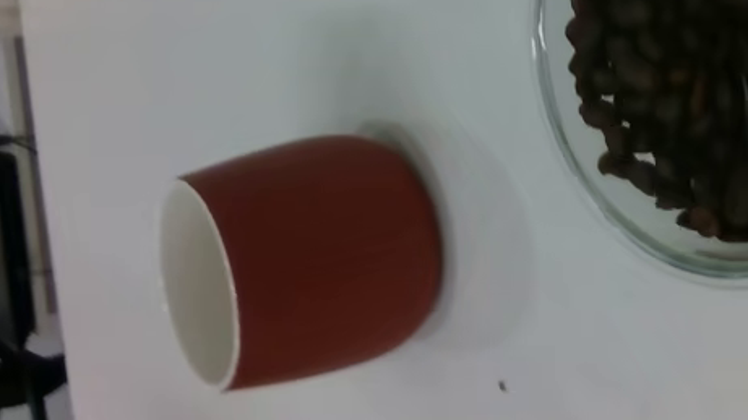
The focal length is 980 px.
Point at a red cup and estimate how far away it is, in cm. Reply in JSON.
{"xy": [302, 247], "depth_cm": 35.2}
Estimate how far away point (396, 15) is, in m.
0.40
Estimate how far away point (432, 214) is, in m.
0.39
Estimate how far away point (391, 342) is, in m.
0.39
